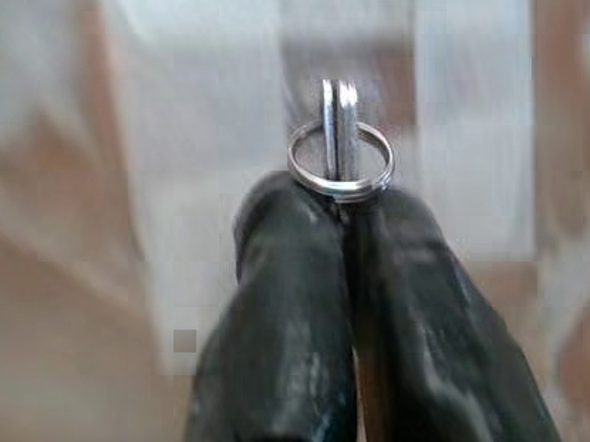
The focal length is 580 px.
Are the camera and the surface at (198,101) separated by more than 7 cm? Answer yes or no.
Yes
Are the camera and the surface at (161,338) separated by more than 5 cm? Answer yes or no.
Yes
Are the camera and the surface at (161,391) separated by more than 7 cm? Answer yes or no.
Yes
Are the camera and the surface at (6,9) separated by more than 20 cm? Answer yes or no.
No
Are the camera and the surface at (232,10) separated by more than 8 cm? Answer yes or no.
Yes
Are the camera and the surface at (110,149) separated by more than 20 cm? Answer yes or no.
No
